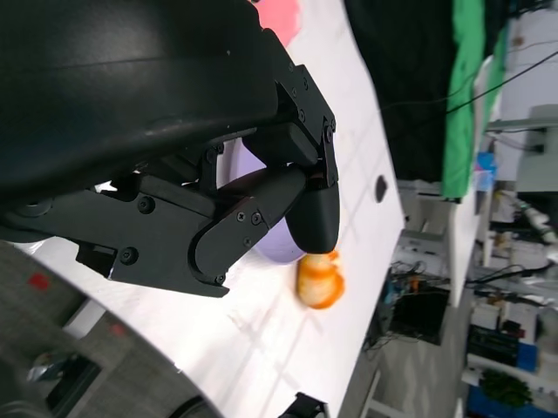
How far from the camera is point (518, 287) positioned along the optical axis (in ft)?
7.582

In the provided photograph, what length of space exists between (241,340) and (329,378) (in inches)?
11.60

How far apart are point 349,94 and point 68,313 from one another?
3.024ft

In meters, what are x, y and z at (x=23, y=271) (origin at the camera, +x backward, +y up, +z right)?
(-0.848, -0.155, -0.644)

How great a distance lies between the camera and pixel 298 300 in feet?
1.668

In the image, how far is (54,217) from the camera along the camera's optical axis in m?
0.068

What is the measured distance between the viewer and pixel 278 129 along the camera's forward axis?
4.91 inches

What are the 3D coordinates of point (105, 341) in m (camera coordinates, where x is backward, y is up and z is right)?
(-1.026, -0.399, -0.535)

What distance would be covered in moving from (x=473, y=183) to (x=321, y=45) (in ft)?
3.886

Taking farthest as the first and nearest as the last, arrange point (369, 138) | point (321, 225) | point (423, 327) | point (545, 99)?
point (423, 327) > point (545, 99) > point (369, 138) > point (321, 225)

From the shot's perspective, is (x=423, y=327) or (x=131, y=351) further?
(x=423, y=327)

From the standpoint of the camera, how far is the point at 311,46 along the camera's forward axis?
0.469 meters

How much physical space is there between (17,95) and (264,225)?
0.077 metres

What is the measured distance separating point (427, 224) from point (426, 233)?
242.5cm

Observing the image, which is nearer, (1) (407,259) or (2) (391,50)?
(2) (391,50)

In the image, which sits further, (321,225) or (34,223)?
(321,225)

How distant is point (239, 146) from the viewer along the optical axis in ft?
1.158

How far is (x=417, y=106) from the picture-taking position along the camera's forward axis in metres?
0.928

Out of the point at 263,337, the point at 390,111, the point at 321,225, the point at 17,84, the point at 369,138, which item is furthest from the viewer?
the point at 390,111

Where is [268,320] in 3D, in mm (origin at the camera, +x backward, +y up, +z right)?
(-450, -146, -20)

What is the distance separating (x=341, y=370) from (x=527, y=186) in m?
1.139

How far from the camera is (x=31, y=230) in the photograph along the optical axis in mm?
67

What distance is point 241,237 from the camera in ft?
0.352
